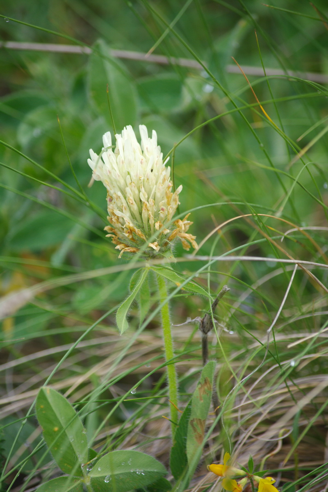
**Question:** how long is the thing, the cream white florets
(in centimetres)
**Answer:** 4.0

**Question:** What's the cream white florets's width in centimetres?
**Answer:** 2.4

**Question:** Between the green lance-shaped leaf @ (199, 411) and the hairy green stem @ (169, 351), how far is it in centimetres?
**Answer:** 2.2

